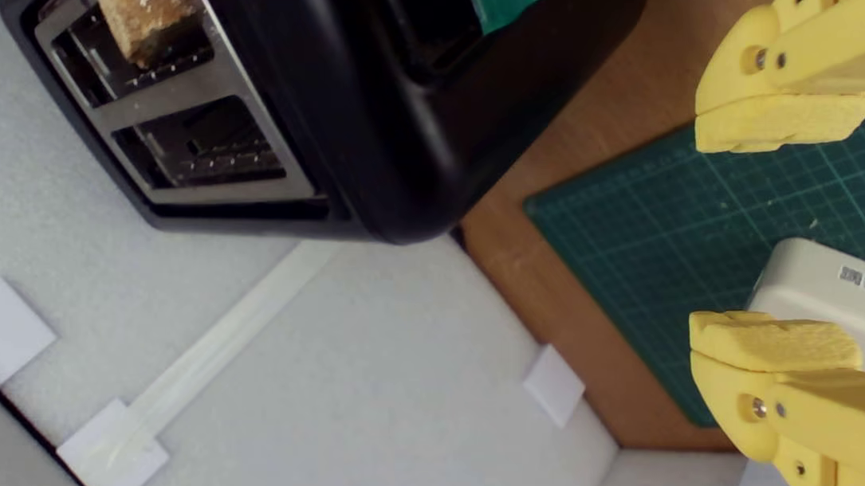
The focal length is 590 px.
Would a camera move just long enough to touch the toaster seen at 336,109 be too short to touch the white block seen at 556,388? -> Yes.
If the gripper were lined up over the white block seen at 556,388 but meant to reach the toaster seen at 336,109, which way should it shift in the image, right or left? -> Left.
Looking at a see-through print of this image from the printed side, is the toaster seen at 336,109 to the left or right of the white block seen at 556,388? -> Left.
